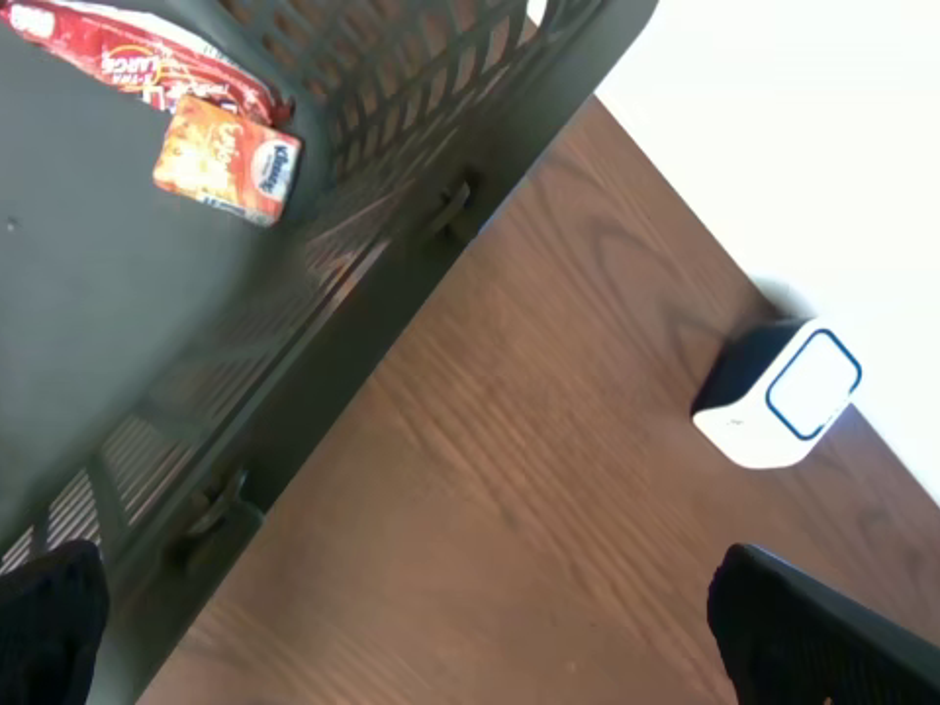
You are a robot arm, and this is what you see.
Operator: Left or right: which way does the basket at [10, 404] travel to reach the orange snack packet at [228, 159] in this shot?
Robot: Right
Operator: Against the basket at [10, 404], is the orange snack packet at [228, 159] down or up in the picture?
Robot: Up
Operator: Moving the gripper 20 cm ahead, are its fingertips left short of the orange snack packet at [228, 159]?
Robot: Yes
